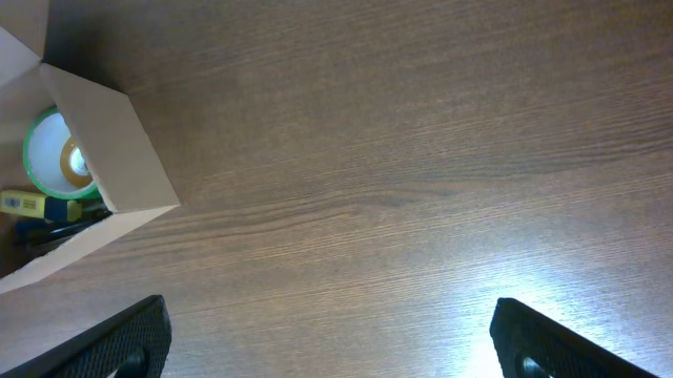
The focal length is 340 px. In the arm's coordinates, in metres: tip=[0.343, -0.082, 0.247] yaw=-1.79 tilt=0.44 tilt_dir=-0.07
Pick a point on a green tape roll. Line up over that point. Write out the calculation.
Green tape roll: pixel (47, 137)
Spot straight below the gripper: (352, 223)
Gap right in the picture: about -0.304 m
Gap up in the picture: about 0.087 m
Picture right, in the arm's axes = (cos(yaw), sin(yaw)) = (cos(-1.79), sin(-1.79)) = (-0.217, -0.976)
Picture up, in the arm's axes = (-sin(yaw), cos(yaw)) = (0.976, -0.217)
Move = gap right * picture right + gap up * picture up = -0.304 * (-0.217, -0.976) + 0.087 * (0.976, -0.217) = (0.151, 0.278) m
Goal = tip + move = (0.343, -0.082) + (0.151, 0.278) = (0.494, 0.196) m
Distance to move = sqrt(0.151^2 + 0.278^2) = 0.316 m
Lined up already (within 0.02 m)? 0.316 >= 0.02, so no
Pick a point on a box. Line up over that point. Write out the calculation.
Box: pixel (139, 195)
Spot straight below the gripper: (352, 223)
Gap right in the picture: about -0.193 m
Gap up in the picture: about 0.029 m
Picture right, in the arm's axes = (cos(yaw), sin(yaw)) = (cos(-1.79), sin(-1.79)) = (-0.217, -0.976)
Picture up, in the arm's axes = (-sin(yaw), cos(yaw)) = (0.976, -0.217)
Move = gap right * picture right + gap up * picture up = -0.193 * (-0.217, -0.976) + 0.029 * (0.976, -0.217) = (0.070, 0.182) m
Goal = tip + move = (0.343, -0.082) + (0.070, 0.182) = (0.413, 0.100) m
Distance to move = sqrt(0.070^2 + 0.182^2) = 0.195 m
Lined up already (within 0.02 m)? 0.195 >= 0.02, so no
